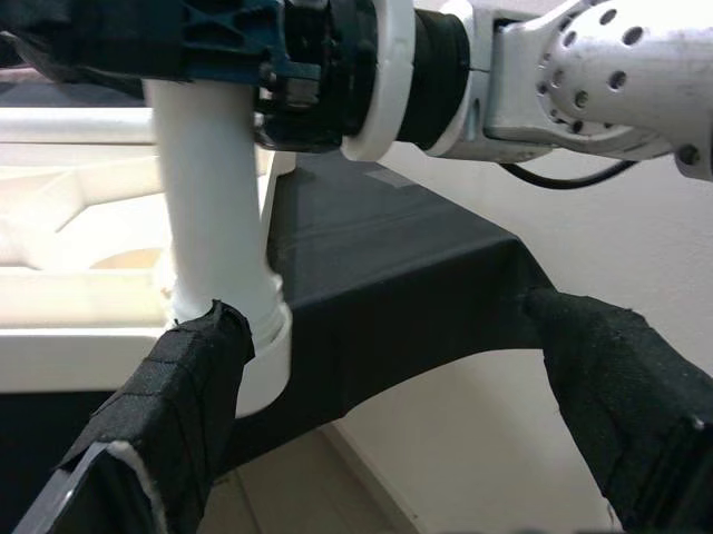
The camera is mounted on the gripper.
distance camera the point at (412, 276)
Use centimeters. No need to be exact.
30

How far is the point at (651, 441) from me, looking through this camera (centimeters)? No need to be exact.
7

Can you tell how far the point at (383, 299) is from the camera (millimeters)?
290

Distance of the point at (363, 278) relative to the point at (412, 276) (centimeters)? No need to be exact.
4

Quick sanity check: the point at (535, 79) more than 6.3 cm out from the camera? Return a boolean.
true

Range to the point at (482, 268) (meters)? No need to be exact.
0.34

